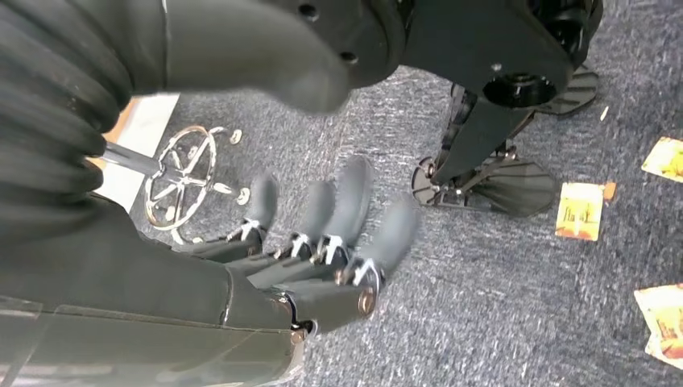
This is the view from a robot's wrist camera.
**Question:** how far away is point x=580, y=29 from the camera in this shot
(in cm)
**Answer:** I'd say 20.7 cm.

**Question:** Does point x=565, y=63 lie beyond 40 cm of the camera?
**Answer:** no

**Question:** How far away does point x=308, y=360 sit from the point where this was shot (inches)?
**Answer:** About 29.2 in from the camera.

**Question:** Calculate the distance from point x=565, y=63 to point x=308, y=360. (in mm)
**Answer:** Approximately 716 mm.

